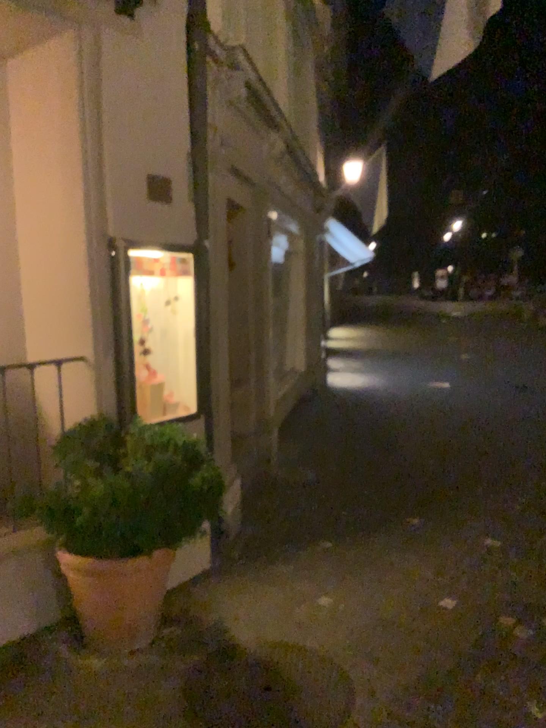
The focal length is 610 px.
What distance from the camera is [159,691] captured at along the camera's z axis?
254 cm

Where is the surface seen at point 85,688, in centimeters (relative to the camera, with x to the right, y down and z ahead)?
(-78, 139, 256)

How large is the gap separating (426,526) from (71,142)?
3470 mm

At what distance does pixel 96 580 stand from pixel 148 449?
613 mm

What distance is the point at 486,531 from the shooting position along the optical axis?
14.4ft

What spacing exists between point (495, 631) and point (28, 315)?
117 inches

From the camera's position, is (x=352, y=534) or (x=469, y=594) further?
(x=352, y=534)

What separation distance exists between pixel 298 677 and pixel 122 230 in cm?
227

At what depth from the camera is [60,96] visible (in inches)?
123

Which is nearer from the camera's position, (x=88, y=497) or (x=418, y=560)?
(x=88, y=497)

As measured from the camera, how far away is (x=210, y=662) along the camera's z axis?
274 centimetres

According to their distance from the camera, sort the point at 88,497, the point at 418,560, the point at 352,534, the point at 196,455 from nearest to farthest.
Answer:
the point at 88,497 < the point at 196,455 < the point at 418,560 < the point at 352,534

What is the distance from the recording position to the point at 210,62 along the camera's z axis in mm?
3576

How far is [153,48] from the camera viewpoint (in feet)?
10.6

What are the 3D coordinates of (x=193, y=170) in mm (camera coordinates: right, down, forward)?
(-442, -1045, 3453)

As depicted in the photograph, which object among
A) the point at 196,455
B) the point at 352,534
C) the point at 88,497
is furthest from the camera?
the point at 352,534

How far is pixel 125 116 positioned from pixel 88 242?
2.23ft

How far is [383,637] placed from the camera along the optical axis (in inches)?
117

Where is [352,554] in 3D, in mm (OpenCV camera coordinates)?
(527, 1295, 3994)

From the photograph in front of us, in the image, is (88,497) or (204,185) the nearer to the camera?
(88,497)

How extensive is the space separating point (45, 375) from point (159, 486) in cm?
122

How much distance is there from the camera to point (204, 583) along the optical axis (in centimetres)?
357

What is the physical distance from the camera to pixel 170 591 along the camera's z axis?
11.1 feet
